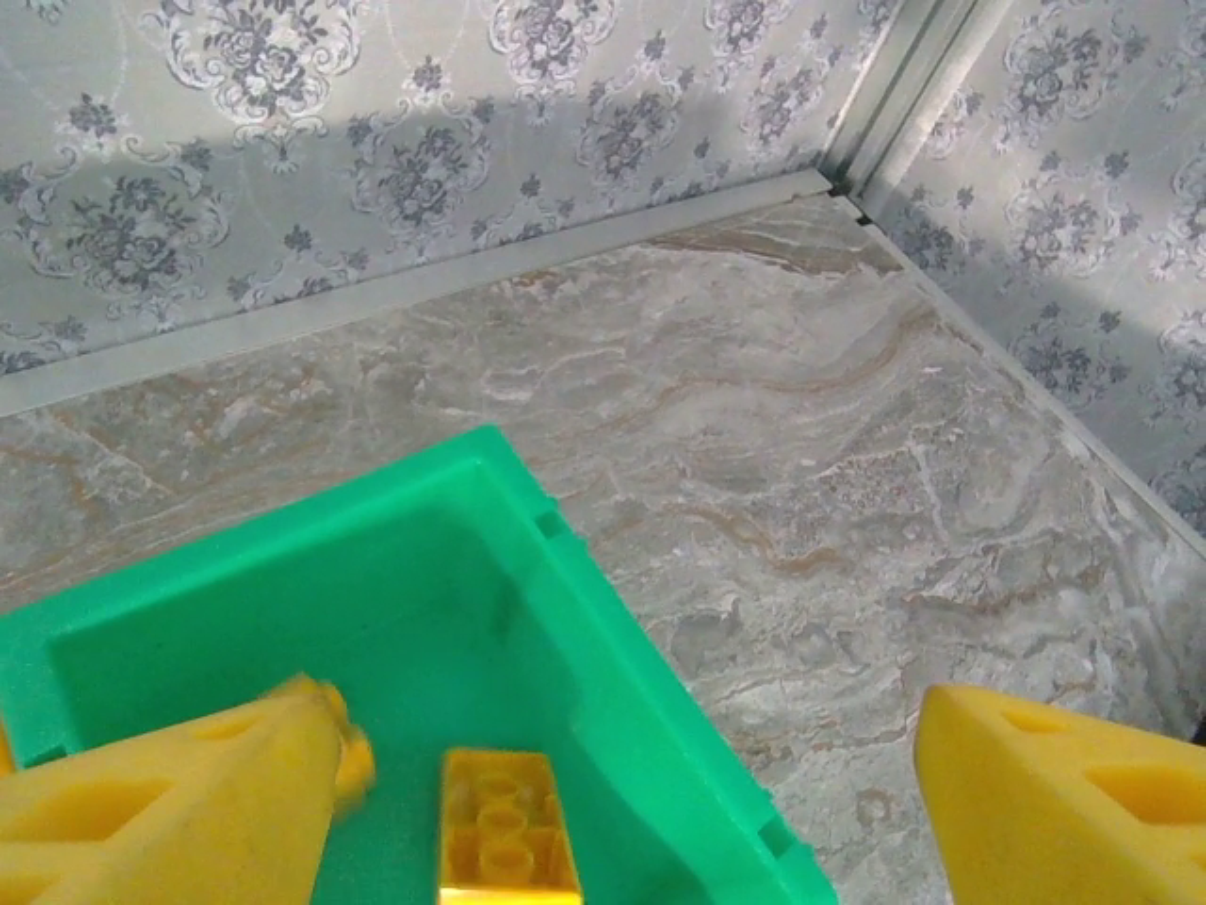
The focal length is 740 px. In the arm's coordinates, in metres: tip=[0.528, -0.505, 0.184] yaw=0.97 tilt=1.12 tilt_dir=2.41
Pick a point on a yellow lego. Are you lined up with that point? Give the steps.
Yellow lego: pixel (505, 830)
Spot straight below the gripper: (511, 863)
Gap right in the image ≈ -0.001 m
Gap up in the image ≈ 0.009 m
Image right, in the arm's axes = (cos(yaw), sin(yaw)) = (cos(0.97), sin(0.97)) = (0.565, 0.825)
Image up, in the arm's axes = (-sin(yaw), cos(yaw)) = (-0.825, 0.565)
Move = gap right × image right + gap up × image up = -0.001 × (0.565, 0.825) + 0.009 × (-0.825, 0.565) = (-0.008, 0.004) m
Target = tip + move = (0.528, -0.505) + (-0.008, 0.004) = (0.520, -0.501) m
Distance to move = √((-0.008)² + 0.004²) = 0.009 m
Lined up (within 0.02 m)? 0.009 < 0.02, so yes
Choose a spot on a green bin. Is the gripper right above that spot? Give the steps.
Green bin: pixel (285, 604)
Spot straight below the gripper: (511, 863)
Gap right in the image ≈ -0.064 m
Gap up in the image ≈ 0.056 m
Image right, in the arm's axes = (cos(yaw), sin(yaw)) = (cos(0.97), sin(0.97)) = (0.565, 0.825)
Image up, in the arm's axes = (-sin(yaw), cos(yaw)) = (-0.825, 0.565)
Move = gap right × image right + gap up × image up = -0.064 × (0.565, 0.825) + 0.056 × (-0.825, 0.565) = (-0.082, -0.021) m
Target = tip + move = (0.528, -0.505) + (-0.082, -0.021) = (0.446, -0.526) m
Distance to move = √((-0.082)² + (-0.021)²) = 0.085 m
Lined up (within 0.02 m)? 0.085 ≥ 0.02, so no
